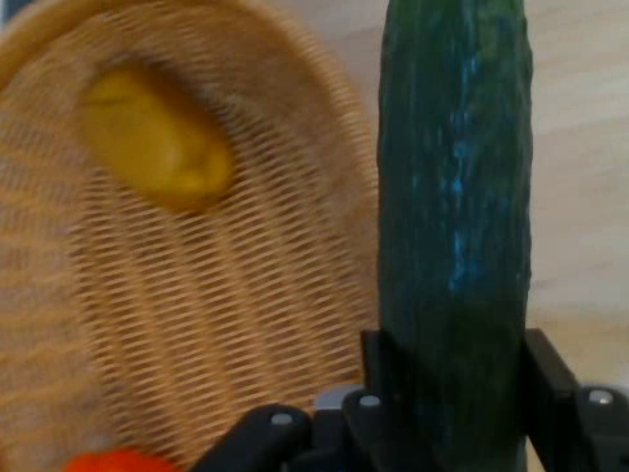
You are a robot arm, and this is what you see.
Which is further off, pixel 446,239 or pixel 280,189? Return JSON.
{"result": "pixel 280,189"}
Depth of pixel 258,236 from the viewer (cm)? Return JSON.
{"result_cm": 41.6}
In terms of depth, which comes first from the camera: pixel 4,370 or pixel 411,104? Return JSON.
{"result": "pixel 411,104"}
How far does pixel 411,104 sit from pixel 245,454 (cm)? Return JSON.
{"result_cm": 7.9}
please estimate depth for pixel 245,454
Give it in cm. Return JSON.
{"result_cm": 12.3}
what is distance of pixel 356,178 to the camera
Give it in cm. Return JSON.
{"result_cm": 38.2}
